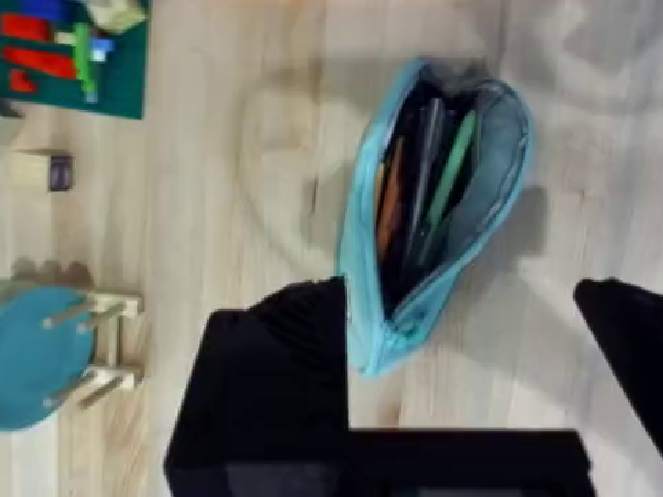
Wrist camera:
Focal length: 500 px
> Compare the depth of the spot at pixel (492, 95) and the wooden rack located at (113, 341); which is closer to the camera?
the spot at pixel (492, 95)
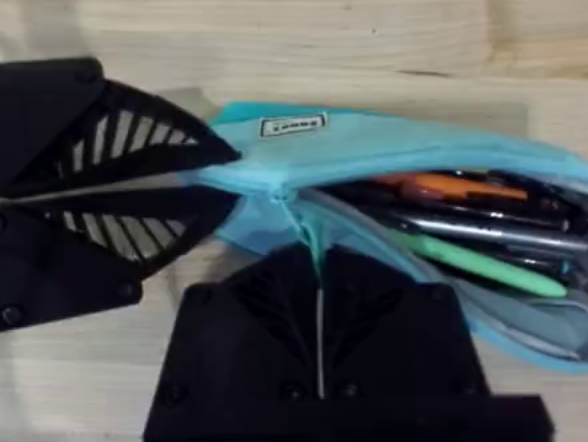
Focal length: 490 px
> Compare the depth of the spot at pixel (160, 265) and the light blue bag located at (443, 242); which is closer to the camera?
the spot at pixel (160, 265)
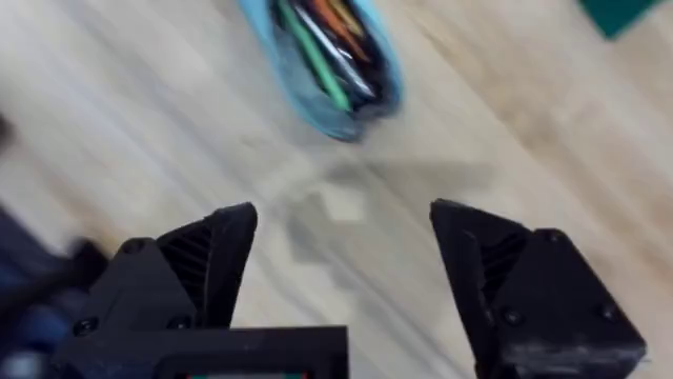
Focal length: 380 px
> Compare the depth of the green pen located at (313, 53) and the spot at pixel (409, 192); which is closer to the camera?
the green pen located at (313, 53)
